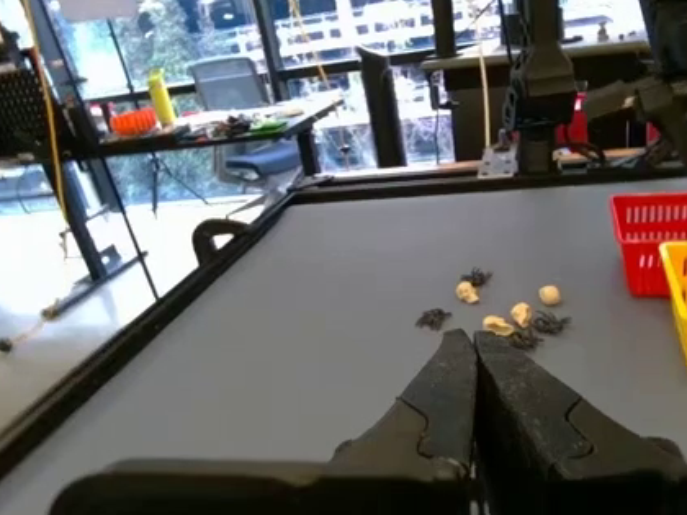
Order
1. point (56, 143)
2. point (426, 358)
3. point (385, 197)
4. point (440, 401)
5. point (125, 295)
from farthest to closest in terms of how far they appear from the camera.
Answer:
point (125, 295) → point (56, 143) → point (385, 197) → point (426, 358) → point (440, 401)

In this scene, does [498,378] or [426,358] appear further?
[426,358]

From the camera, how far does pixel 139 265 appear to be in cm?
276.5

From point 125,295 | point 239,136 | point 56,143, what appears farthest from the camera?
point 125,295

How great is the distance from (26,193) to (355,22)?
2201 millimetres

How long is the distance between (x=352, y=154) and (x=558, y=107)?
219.4 centimetres

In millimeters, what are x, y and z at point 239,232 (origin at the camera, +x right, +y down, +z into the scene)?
(-127, -30, 686)

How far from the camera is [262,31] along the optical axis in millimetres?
2721

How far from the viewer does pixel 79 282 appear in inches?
110.22

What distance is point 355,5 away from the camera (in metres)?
2.612

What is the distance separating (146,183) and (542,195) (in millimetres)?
2723

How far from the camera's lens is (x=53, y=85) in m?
1.936

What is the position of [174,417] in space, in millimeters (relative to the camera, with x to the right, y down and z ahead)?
(-119, 115, 391)

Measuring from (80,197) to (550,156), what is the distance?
2.202 meters

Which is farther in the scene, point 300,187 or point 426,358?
point 300,187

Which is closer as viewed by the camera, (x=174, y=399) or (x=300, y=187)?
(x=174, y=399)

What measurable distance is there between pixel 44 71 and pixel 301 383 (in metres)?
1.845

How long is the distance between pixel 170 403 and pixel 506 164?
546 mm

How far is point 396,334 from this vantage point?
1.426 feet

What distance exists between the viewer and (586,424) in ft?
0.208

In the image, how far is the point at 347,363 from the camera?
1.342 ft

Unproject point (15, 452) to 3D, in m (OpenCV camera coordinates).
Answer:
(-0.218, 0.131, 0.379)

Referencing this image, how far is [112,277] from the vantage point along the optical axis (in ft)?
9.017
